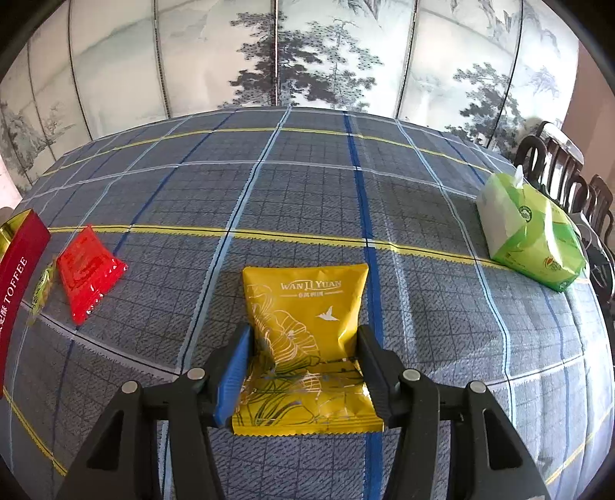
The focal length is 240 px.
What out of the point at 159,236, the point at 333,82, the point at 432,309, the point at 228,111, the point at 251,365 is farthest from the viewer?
the point at 333,82

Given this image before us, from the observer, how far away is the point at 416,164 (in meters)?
0.258

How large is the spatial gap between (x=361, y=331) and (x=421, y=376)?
0.036m

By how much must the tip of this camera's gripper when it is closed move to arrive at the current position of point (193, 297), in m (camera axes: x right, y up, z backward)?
(-0.070, 0.017, -0.008)

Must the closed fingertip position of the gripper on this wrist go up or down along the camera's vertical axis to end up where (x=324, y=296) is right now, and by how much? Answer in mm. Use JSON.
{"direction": "up", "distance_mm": 21}

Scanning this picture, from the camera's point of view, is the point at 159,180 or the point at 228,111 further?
the point at 228,111

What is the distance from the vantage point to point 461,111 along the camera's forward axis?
26.59 inches

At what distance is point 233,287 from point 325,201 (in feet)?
0.353

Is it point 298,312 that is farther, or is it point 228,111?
point 228,111

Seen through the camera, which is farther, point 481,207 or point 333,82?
point 333,82

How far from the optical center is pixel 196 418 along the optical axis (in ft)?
0.168

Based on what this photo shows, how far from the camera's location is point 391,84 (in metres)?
0.659

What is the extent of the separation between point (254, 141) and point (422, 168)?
21.8 centimetres

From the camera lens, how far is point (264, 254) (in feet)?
0.521

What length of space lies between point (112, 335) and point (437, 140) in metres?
0.518

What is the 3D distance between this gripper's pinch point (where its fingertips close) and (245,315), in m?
0.035

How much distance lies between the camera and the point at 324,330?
10.3 cm

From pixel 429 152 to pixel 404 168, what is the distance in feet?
0.333

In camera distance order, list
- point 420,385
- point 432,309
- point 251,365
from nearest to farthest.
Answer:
1. point 420,385
2. point 251,365
3. point 432,309

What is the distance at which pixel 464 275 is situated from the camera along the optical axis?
154 mm

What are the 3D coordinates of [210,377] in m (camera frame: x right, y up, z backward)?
(-0.032, -0.038, -0.070)

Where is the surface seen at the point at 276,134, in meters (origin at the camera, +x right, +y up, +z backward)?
(-0.036, 0.180, -0.287)

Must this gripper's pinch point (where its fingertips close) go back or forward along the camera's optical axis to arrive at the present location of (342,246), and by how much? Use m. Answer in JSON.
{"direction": "forward", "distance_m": 0.036}

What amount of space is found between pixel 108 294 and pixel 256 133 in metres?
0.272

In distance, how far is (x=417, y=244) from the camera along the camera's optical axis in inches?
6.74

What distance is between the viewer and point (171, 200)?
196mm

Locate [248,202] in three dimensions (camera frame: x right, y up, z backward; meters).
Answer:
(-0.047, 0.055, -0.193)
